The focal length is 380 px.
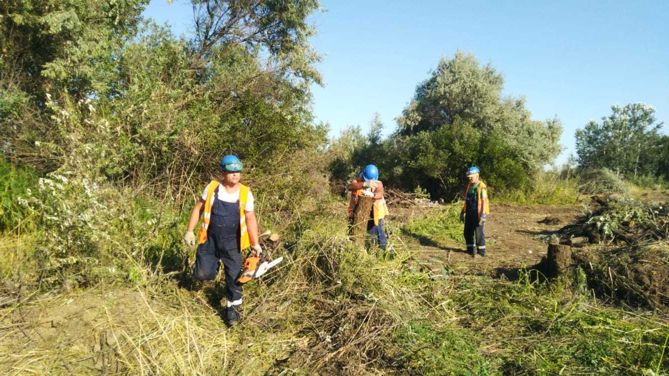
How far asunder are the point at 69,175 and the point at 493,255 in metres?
6.61

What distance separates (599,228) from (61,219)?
859 centimetres

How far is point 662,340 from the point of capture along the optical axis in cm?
337

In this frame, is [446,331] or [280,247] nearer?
[446,331]

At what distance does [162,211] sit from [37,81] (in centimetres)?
684

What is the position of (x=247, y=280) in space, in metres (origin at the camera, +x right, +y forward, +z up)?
(-0.89, 3.94, -0.95)

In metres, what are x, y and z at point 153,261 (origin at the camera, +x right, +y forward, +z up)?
(-2.35, 5.00, -0.95)

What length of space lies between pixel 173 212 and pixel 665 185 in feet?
89.1

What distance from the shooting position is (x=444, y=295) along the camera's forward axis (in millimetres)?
4496

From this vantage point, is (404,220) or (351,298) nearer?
(351,298)

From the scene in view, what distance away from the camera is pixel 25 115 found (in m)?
7.59

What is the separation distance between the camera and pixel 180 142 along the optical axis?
25.8 feet

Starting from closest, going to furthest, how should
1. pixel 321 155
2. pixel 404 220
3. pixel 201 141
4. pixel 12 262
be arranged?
pixel 12 262 → pixel 201 141 → pixel 404 220 → pixel 321 155

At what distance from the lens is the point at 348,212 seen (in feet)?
19.2

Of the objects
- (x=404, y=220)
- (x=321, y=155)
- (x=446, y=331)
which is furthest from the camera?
(x=321, y=155)

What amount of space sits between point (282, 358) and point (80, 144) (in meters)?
3.37

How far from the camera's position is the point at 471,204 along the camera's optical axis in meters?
6.94

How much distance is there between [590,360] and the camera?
308 cm

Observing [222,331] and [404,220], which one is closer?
[222,331]

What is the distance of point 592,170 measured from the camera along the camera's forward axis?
19.8 meters

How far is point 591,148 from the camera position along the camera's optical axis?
2783 cm

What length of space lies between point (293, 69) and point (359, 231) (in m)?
9.38

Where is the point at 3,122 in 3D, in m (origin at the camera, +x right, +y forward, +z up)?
(-6.64, 7.72, 1.32)
